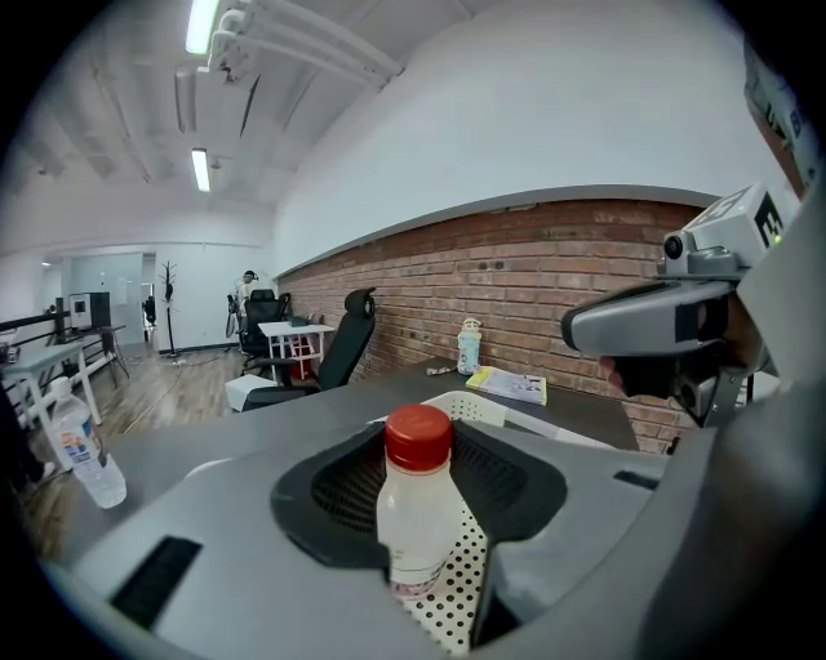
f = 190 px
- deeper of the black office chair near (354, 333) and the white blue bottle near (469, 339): The black office chair.
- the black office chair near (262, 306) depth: 245cm.
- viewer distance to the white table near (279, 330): 155cm.
